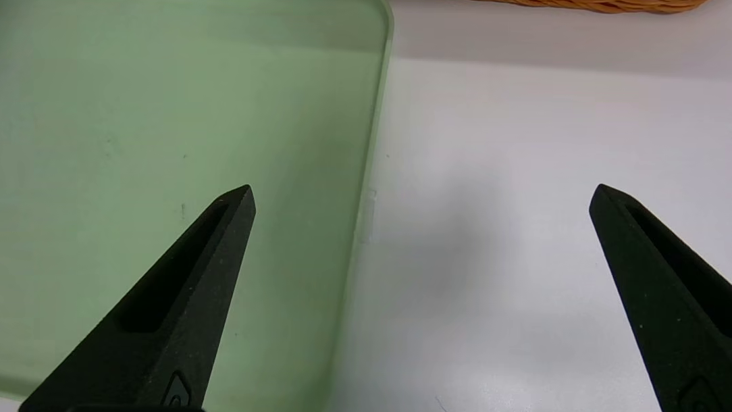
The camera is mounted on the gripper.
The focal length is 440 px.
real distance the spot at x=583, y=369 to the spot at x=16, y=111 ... 14.8 in
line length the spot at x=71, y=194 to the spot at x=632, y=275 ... 11.8 in
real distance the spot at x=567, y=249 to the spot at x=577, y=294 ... 0.9 in
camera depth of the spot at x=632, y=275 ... 4.0 in
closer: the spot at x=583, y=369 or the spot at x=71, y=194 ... the spot at x=583, y=369
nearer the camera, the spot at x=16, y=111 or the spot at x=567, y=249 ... the spot at x=567, y=249
